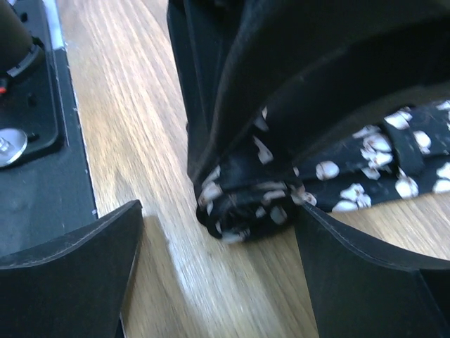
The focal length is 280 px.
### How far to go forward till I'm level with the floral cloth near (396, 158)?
Around 0.018m to go.

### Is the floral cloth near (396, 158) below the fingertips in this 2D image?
No.

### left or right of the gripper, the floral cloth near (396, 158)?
Confirmed: right.

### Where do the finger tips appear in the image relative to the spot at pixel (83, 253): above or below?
In the image, the finger tips are above the spot at pixel (83, 253).

